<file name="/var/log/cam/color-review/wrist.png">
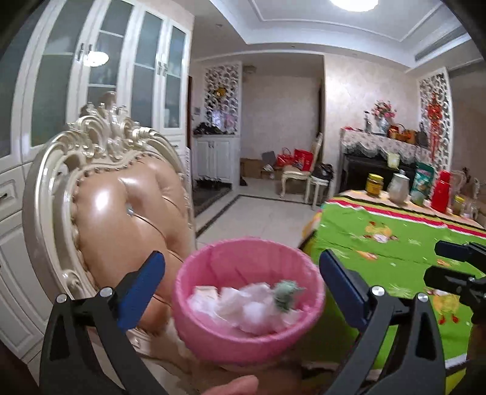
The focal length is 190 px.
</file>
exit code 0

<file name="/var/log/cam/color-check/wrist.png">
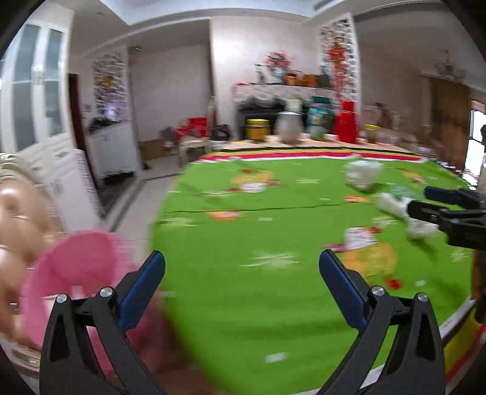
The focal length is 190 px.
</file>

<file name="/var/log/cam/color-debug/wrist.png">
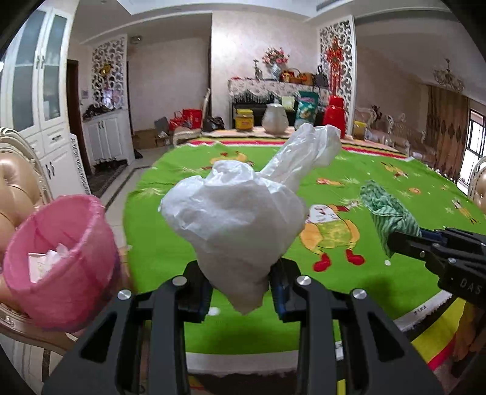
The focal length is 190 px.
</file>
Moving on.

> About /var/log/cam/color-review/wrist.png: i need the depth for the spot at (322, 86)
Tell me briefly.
That's 8.7 ft.
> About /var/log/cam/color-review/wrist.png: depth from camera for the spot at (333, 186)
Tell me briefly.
I'd estimate 8.6 ft.
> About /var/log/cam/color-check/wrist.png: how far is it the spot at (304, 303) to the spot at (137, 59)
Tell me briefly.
Around 15.3 ft.
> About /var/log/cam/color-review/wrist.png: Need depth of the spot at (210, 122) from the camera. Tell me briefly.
Looks like 11.2 ft.
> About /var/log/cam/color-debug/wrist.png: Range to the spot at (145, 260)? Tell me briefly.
About 0.7 ft.
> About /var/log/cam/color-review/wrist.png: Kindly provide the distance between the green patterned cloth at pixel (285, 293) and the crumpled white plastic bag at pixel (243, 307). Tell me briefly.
My estimate is 0.2 ft.
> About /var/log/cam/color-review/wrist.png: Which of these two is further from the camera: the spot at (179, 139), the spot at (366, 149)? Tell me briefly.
The more distant is the spot at (366, 149).
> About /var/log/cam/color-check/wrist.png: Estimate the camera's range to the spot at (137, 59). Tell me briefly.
The depth is 8.8 ft.
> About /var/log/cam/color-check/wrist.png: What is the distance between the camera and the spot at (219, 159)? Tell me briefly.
Roughly 2.1 ft from the viewpoint.
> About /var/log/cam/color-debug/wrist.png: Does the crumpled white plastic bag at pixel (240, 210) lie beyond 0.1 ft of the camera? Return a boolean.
true
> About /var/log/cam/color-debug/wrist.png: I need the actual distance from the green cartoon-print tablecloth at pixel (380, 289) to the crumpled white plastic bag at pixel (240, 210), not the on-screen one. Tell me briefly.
0.7 ft
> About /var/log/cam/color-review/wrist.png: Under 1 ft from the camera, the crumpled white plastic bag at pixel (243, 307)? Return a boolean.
true
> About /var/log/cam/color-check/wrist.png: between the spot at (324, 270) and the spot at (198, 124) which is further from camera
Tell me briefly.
The spot at (198, 124), by depth.
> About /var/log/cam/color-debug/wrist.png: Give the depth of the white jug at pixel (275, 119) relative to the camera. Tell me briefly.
The depth is 2.6 ft.
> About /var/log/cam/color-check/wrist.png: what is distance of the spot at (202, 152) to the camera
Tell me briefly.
It's 10.0 ft away.
